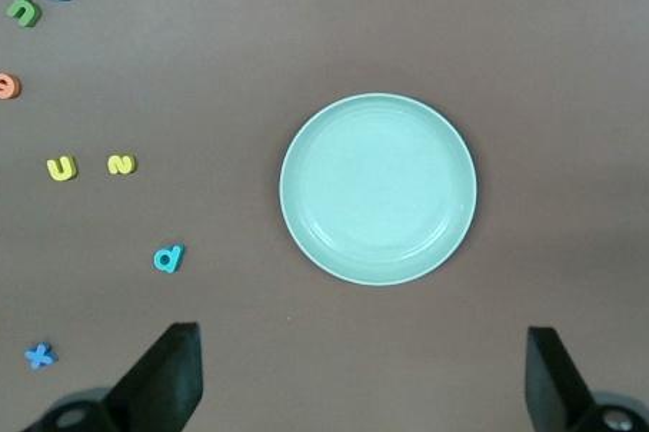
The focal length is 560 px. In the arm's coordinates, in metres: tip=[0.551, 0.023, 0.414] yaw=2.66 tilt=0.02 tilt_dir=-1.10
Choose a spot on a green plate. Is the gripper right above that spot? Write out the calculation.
Green plate: at (376, 189)
Spot straight below the gripper: (397, 154)
Error right in the picture ≈ -0.023 m
Error up in the picture ≈ -0.036 m
Picture right, in the arm's axes = (cos(yaw), sin(yaw)) = (cos(2.66), sin(2.66)) = (-0.886, 0.463)
Picture up, in the arm's axes = (-sin(yaw), cos(yaw)) = (-0.463, -0.886)
Move = error right * picture right + error up * picture up = -0.023 * (-0.886, 0.463) + (-0.036) * (-0.463, -0.886) = (0.037, 0.021) m
Goal = tip + move = (0.551, 0.023) + (0.037, 0.021) = (0.588, 0.044) m
Distance to move = sqrt(0.037^2 + 0.021^2) = 0.043 m
Lined up (within 0.02 m)? 0.043 >= 0.02, so no
